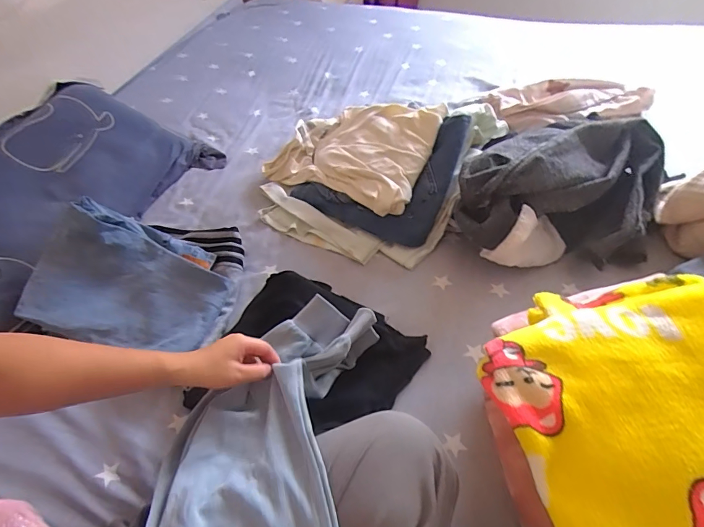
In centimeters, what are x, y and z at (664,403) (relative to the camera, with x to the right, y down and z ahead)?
(28.3, 12.8, 38.0)

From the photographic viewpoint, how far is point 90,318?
627mm

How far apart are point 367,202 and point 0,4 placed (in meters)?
1.051

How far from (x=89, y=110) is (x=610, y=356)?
1.044 meters

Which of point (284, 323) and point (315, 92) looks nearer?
point (284, 323)

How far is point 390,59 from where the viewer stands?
1.184 meters

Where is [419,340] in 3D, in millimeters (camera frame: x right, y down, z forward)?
(98, 113, 606)

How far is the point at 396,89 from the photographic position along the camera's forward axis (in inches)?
42.18

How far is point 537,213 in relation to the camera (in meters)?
0.655

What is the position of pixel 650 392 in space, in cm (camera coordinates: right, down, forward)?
(27.6, 12.0, 38.8)

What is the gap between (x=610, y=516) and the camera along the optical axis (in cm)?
35.1

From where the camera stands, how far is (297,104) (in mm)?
1071

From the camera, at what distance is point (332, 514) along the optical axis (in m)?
0.371

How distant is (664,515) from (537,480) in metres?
0.094

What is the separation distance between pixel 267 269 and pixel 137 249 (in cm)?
22.0

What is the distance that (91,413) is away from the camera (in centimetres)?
57.3

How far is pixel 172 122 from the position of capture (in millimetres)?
1023

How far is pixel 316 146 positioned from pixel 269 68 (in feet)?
1.393

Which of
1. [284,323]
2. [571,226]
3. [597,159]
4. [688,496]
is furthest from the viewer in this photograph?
[571,226]

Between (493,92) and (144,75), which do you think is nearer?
(493,92)

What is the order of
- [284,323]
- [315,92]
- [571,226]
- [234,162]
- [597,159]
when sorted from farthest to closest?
1. [315,92]
2. [234,162]
3. [571,226]
4. [597,159]
5. [284,323]

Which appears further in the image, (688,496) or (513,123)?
(513,123)

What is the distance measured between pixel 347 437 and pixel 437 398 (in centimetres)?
19.0
